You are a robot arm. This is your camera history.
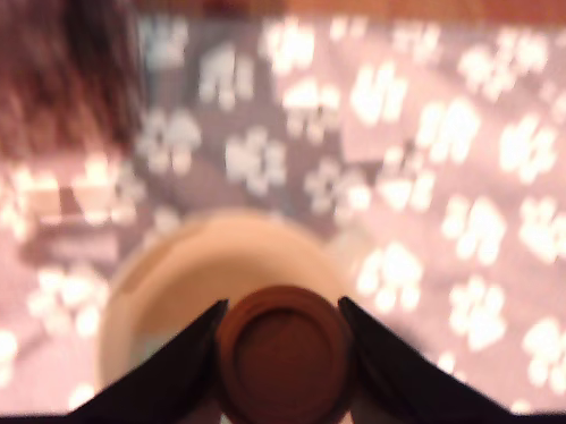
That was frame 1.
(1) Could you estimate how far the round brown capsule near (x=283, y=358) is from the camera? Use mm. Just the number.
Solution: 98
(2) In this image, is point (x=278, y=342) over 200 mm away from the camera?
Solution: No.
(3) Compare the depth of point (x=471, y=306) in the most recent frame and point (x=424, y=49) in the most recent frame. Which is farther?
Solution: point (x=424, y=49) in the most recent frame
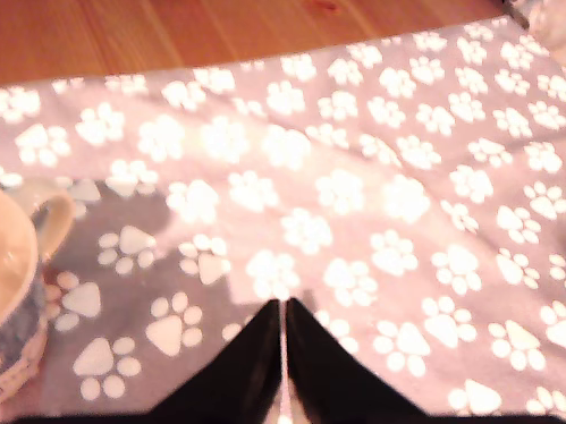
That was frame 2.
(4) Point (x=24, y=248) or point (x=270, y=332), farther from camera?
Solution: point (x=24, y=248)
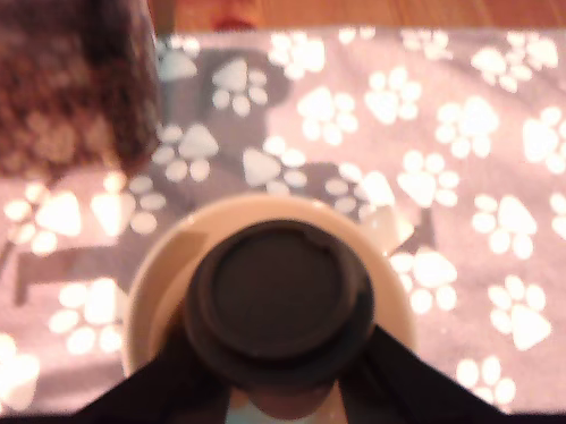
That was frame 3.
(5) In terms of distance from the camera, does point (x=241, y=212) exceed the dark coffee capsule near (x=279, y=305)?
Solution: Yes.
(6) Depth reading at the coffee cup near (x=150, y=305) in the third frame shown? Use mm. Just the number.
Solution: 152
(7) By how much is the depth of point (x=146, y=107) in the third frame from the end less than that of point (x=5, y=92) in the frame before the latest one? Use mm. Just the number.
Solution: 86
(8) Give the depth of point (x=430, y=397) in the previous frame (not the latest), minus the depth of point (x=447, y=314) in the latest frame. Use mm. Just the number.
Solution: 50
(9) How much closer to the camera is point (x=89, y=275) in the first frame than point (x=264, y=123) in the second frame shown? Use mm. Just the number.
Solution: 143
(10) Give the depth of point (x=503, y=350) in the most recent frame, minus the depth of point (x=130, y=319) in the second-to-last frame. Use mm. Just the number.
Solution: -37
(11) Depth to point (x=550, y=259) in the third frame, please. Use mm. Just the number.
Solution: 251
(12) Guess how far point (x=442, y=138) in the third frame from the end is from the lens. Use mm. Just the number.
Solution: 276
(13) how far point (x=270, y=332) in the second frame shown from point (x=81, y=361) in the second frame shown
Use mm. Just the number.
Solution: 179
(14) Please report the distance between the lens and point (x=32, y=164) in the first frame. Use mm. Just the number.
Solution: 232
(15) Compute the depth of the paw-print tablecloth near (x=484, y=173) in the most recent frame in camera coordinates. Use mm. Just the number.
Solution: 265
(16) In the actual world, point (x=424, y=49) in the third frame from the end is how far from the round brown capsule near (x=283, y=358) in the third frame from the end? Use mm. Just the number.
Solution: 239
